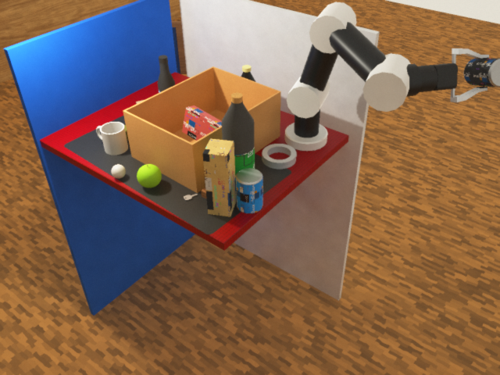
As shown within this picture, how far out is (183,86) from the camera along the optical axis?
5.597ft

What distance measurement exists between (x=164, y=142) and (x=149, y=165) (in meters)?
0.083

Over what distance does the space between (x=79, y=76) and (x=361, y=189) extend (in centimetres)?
181.4

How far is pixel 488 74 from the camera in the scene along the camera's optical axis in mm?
1316

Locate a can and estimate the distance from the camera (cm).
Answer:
(483,72), 133.5 cm

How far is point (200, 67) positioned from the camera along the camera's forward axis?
2.163 meters

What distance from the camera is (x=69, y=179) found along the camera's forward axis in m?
1.912

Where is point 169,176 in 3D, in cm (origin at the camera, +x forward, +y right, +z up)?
(155.9, -24.6, 3.2)

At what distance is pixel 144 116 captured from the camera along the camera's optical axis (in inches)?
63.86

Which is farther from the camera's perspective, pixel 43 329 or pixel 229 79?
pixel 43 329

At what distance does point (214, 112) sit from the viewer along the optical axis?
1870 millimetres

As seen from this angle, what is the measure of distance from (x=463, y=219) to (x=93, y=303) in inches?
77.83

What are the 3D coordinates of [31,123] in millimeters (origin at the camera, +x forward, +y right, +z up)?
(1697, -729, 213)

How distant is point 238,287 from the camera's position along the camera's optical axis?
244.4cm

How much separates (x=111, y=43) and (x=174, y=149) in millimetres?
617

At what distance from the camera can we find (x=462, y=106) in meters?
3.775

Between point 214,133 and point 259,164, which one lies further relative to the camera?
point 259,164

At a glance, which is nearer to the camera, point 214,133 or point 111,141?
point 214,133
